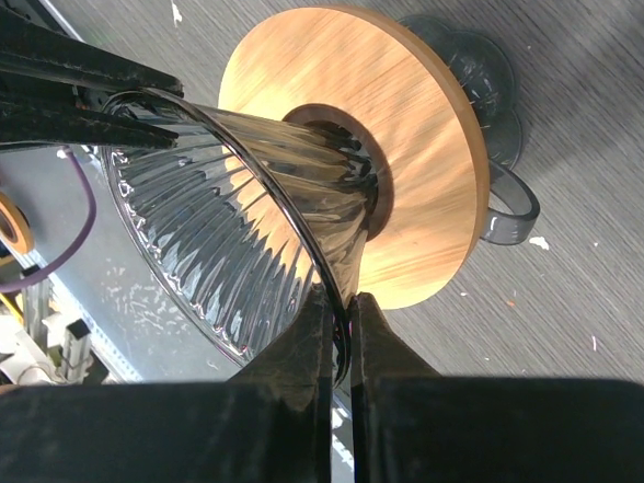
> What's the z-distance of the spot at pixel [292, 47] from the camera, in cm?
I'd estimate 16cm.
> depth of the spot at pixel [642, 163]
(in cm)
The depth is 19cm.
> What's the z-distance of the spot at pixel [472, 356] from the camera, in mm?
Depth: 308mm.
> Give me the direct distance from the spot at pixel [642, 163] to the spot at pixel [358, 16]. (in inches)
Roughly 6in.
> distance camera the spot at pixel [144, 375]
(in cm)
About 72cm.
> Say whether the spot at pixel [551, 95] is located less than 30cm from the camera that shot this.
yep
